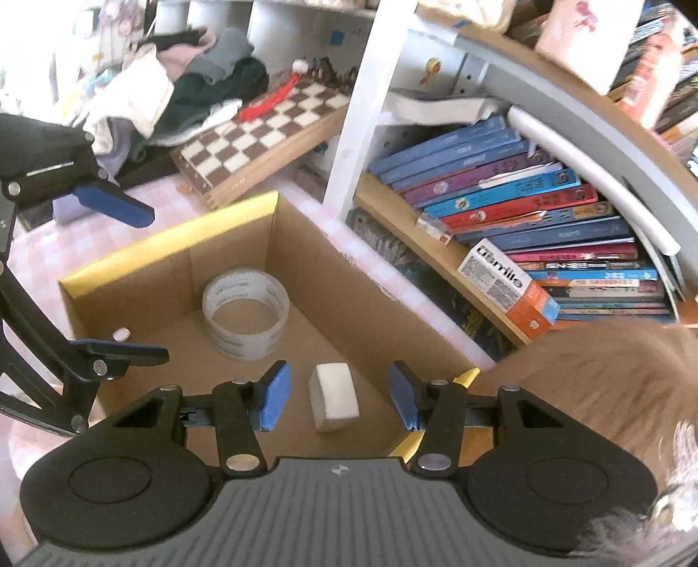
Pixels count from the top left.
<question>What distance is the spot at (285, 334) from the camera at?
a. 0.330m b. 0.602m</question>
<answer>a. 0.330m</answer>
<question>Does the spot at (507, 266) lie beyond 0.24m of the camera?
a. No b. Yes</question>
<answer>b. Yes</answer>
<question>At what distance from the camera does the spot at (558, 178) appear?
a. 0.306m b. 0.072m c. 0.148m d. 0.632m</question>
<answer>a. 0.306m</answer>
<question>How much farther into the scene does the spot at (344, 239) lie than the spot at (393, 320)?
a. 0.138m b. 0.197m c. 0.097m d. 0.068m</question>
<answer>b. 0.197m</answer>
